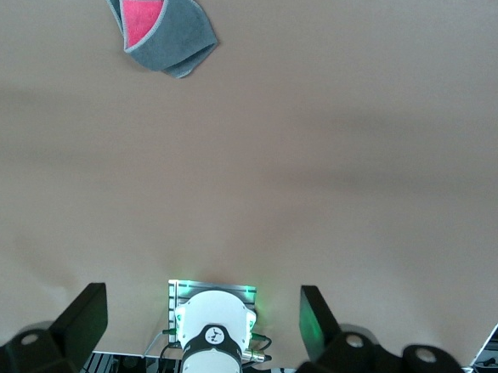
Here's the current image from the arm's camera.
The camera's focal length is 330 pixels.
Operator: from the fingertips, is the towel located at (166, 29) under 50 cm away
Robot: Yes.
